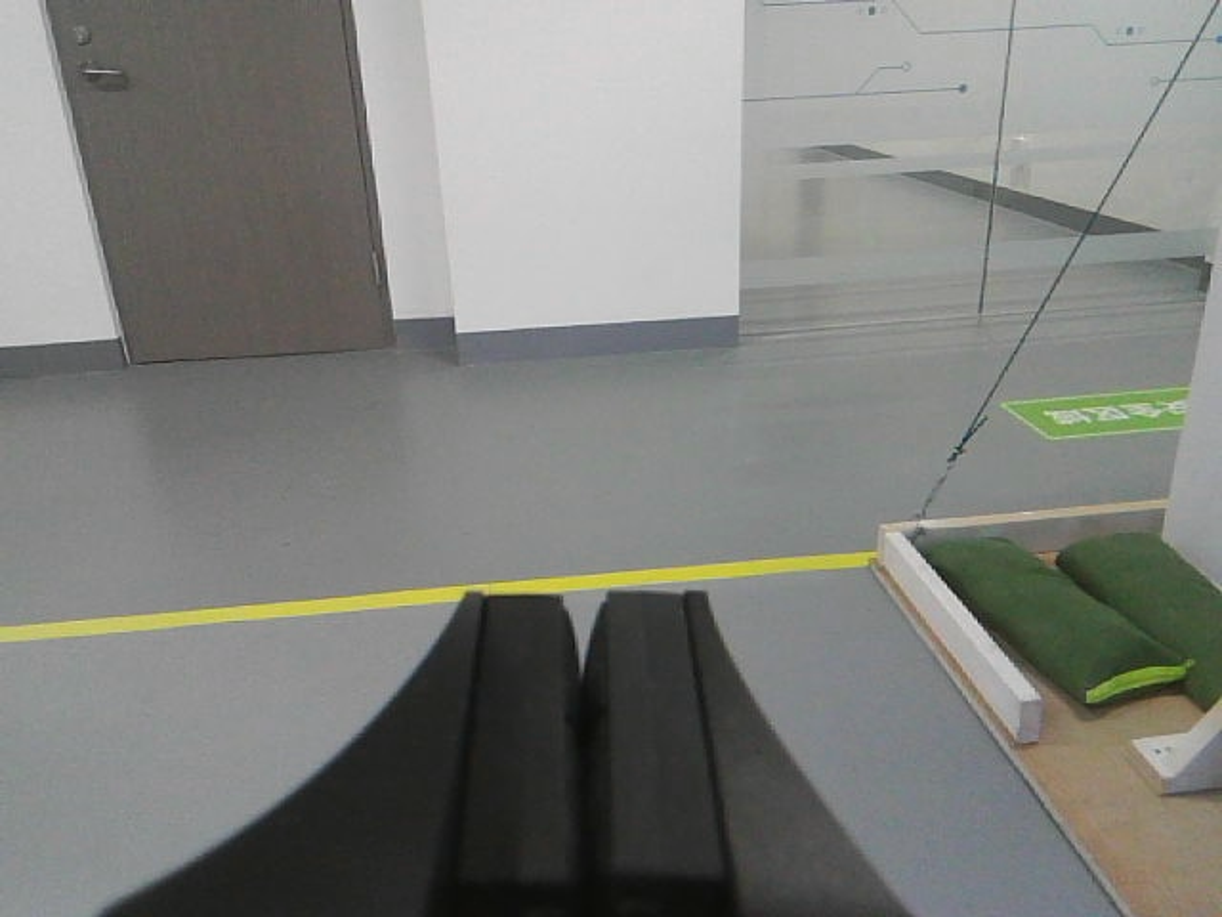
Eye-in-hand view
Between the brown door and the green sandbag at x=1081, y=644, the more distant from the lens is the brown door.
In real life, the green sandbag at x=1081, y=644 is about 16.0 inches long.
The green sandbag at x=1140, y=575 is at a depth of 63.2 inches.
